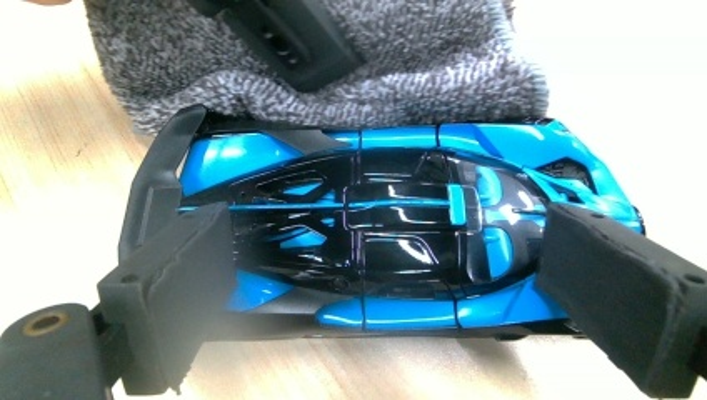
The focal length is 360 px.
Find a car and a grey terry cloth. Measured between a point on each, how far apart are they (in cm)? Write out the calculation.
Car: pixel (389, 214), depth ~ 9.4 cm
Grey terry cloth: pixel (446, 70), depth ~ 11.3 cm
Offset across the image ~ 4.8 cm
Depth offset = 11.3 - 9.4 = 1.9 cm
Total distance = sqrt(offset across the image**2 + depth offset**2) = sqrt(4.8**2 + 1.9**2) = 5.2 cm
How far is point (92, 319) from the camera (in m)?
0.054
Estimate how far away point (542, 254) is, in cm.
8.7
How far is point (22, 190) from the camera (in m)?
0.141
